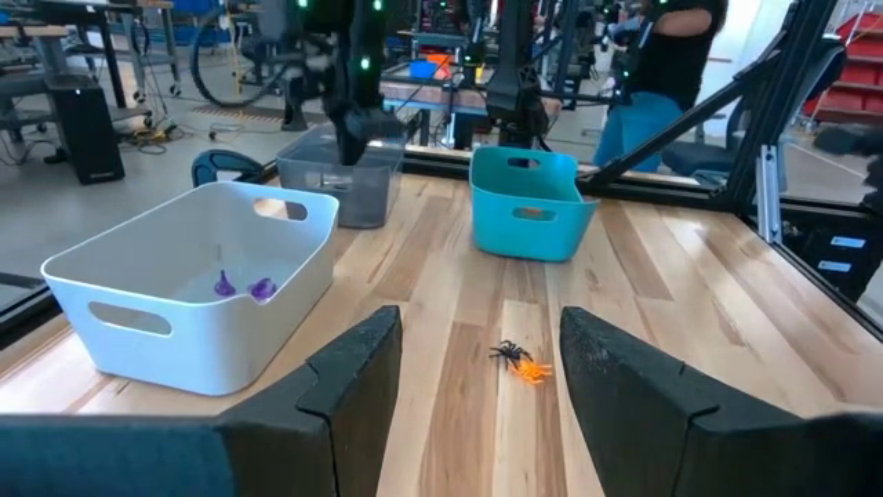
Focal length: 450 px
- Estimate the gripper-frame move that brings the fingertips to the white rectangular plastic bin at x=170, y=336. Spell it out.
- Seven inches to the left / four inches down / six inches forward
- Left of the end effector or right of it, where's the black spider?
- Right
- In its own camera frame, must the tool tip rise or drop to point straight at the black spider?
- Down
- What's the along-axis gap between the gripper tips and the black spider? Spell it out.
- Nine inches
